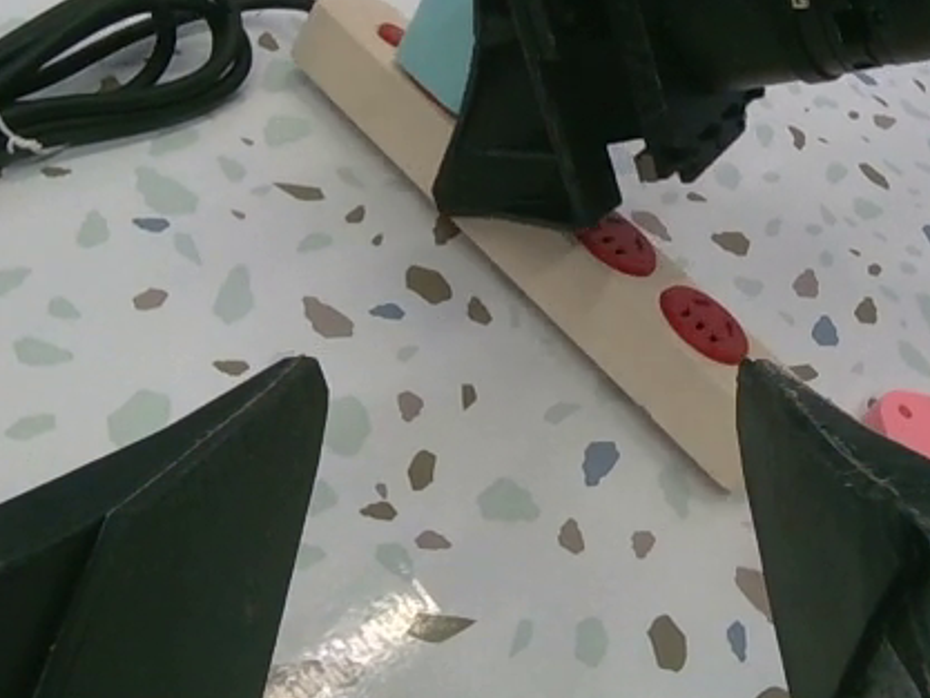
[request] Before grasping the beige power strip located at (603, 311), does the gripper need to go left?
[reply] No
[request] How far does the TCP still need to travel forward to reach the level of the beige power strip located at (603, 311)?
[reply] About 3.9 inches along the axis.
